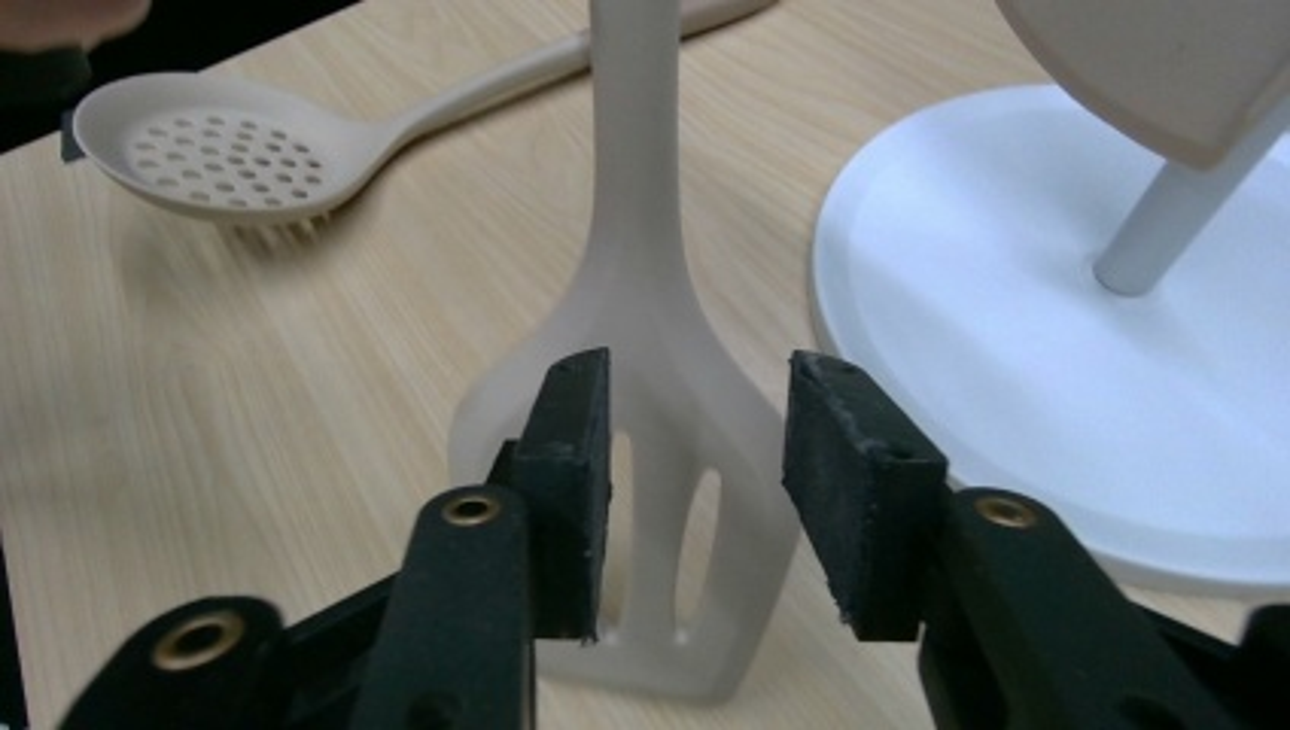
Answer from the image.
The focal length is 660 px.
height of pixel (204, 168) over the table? 1.3 inches
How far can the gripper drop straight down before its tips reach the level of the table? 4.0 inches
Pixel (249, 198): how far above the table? 1.0 inches
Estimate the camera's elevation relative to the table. 7.8 inches
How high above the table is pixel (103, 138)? 2.1 inches
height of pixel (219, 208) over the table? 1.1 inches
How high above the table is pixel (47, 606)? 0.0 inches
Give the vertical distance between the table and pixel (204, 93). 1.5 inches
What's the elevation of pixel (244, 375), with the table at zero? 0.0 inches
